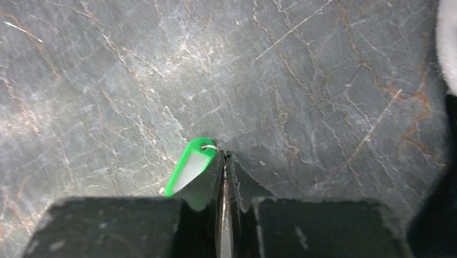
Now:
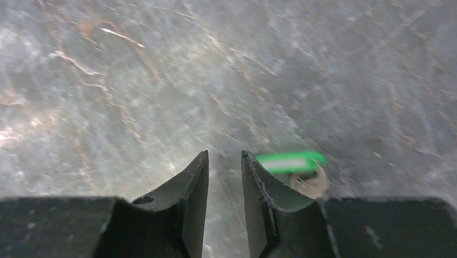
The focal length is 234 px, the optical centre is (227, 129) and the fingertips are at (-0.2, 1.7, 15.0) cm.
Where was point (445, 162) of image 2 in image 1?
[328, 174]
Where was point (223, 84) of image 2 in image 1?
[115, 82]
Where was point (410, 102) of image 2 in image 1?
[295, 111]
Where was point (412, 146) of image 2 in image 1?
[296, 156]
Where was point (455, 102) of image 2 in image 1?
[338, 113]
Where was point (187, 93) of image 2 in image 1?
[82, 90]
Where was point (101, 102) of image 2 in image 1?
[2, 94]
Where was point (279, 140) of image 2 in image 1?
[166, 141]
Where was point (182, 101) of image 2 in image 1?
[77, 97]
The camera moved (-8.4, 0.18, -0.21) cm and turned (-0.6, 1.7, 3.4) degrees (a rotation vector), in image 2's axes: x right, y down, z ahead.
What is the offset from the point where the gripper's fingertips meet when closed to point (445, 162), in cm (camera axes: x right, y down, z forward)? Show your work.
Same point in image 1: (328, 174)
Lens distortion: small
With the camera's turn undone = (328, 174) rotated by (0.6, -1.7, -3.4) degrees = (322, 165)
Parallax in x = 322 − 445 = -123 px
Pixels from centre = 322 − 227 = 95 px
Depth = (focal length × move right − pixels from centre × move ahead) / parallax = (234 × (-8.4) − 95 × (-0.21)) / (-123) = (-1965.6 − (-19.95)) / (-123) = -1945.65 / (-123) = 15.8 cm
Right of the camera ≈ 14.9 cm
Down from the camera ≈ 2.2 cm
From the fingertips = (right, down, depth) − fingertips = (14.9, 2.2, 15.8) − (-0.2, 1.7, 15.0) = (15.1, 0.5, 0.8) cm
Is that point where the fingertips would close? no
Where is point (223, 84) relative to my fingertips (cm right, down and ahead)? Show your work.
Same point in image 1: (115, 82)
Lens distortion: small
With the camera's turn undone = (115, 82) rotated by (0.6, -1.7, -3.4) degrees = (103, 86)
Parallax in x = 103 − 223 = -120 px
Pixels from centre = 103 − 227 = -124 px
Depth = (focal length × move right − pixels from centre × move ahead) / parallax = (234 × (-8.4) − (-124) × (-0.21)) / (-120) = (-1965.6 − 26.04) / (-120) = -1991.64 / (-120) = 16.6 cm
Right of the camera = (x − centre x) × depth / focal length = (223 − 227) × 16.6 / 234 = -0.3 cm
Down from the camera = (y − centre y) × depth / focal length = (84 − 129) × 16.6 / 234 = -3.2 cm
From the fingertips = (right, down, depth) − fingertips = (-0.3, -3.2, 16.6) − (-0.2, 1.7, 15.0) = (-0.1, -4.9, 1.6) cm
Is that point where the fingertips would close? no
